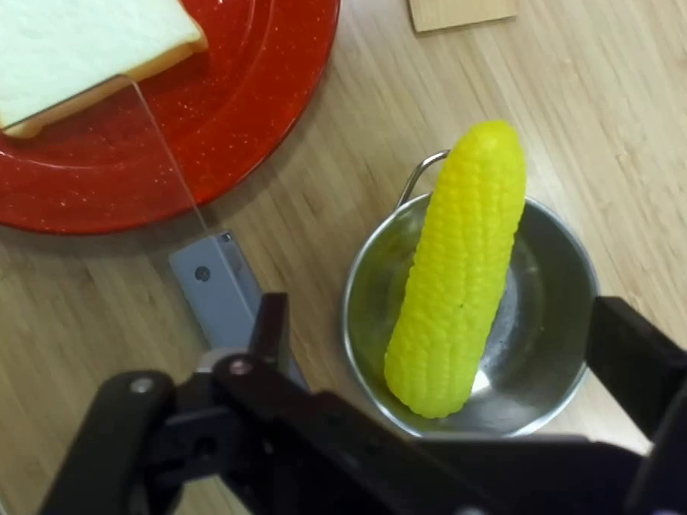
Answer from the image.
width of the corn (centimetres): 4
